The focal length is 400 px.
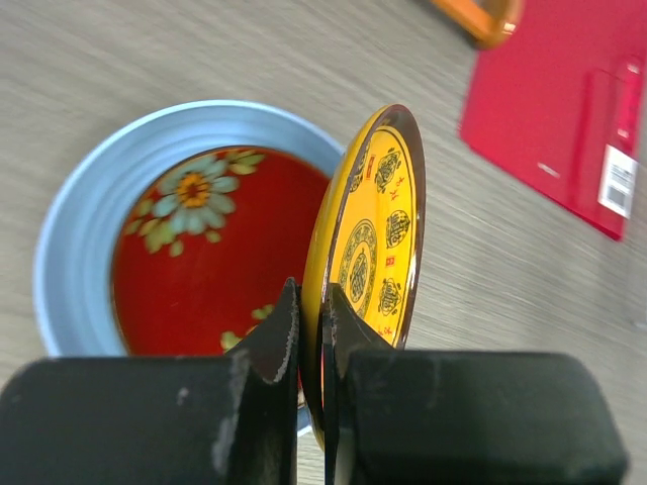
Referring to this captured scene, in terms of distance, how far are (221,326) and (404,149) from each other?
140 mm

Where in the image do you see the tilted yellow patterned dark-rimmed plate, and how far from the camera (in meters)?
(379, 243), 0.206 meters

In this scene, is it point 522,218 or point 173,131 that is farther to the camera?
point 522,218

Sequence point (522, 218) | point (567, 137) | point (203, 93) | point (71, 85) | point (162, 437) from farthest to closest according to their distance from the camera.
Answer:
point (567, 137) → point (522, 218) → point (203, 93) → point (71, 85) → point (162, 437)

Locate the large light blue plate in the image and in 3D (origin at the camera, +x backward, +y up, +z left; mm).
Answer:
[72,232], at (-196, 6, 126)

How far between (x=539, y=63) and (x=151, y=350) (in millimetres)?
428

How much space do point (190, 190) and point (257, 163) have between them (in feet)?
0.137

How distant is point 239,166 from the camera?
0.231 metres

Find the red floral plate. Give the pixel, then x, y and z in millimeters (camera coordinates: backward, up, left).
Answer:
(192, 273), at (-222, -16, 74)

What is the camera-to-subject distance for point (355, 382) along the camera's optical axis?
0.130 feet

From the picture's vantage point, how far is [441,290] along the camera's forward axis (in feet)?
1.035

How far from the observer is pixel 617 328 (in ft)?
1.361

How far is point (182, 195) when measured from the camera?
0.724ft

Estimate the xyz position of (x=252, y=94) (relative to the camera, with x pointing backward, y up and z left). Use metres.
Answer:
(-0.261, 0.099, 0.048)

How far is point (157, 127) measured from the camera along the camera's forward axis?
0.684 ft

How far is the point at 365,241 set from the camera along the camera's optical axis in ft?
0.603

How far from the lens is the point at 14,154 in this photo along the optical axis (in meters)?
0.201

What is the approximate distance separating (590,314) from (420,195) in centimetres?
29.5

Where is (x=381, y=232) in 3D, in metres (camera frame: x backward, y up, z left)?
(-0.207, 0.006, -0.030)

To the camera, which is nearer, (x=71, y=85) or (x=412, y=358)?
(x=412, y=358)
